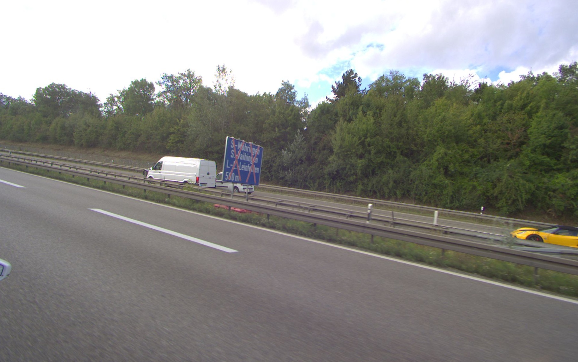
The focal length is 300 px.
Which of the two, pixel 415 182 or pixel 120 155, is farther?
pixel 120 155

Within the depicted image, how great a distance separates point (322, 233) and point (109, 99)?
2885 inches

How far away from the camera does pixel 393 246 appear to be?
8.76 meters

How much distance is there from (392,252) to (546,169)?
26.1 meters

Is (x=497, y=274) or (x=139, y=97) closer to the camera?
(x=497, y=274)

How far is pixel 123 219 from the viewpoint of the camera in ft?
27.0

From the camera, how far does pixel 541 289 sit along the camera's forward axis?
6.69 meters

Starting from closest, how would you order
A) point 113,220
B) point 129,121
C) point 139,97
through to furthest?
point 113,220 → point 129,121 → point 139,97

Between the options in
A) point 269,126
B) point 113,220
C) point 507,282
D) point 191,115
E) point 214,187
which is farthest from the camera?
point 191,115

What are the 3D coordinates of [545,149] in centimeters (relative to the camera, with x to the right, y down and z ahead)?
(2242, -332, 2607)

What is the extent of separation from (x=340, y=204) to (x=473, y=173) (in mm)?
12616

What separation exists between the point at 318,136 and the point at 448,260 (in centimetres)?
3113

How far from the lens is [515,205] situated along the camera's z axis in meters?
24.4

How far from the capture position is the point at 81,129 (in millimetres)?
57345

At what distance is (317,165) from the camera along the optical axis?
34.7m

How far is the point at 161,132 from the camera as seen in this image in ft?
154

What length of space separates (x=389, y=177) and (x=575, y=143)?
48.4ft

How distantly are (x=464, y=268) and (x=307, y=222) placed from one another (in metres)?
4.95

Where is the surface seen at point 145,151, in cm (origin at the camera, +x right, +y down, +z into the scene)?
(-2423, -608, 4961)

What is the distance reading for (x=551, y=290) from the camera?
6750 mm

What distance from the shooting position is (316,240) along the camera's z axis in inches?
361

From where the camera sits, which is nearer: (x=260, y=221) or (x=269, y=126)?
(x=260, y=221)

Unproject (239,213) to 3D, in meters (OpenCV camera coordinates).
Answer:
(-2.02, 0.93, 11.75)
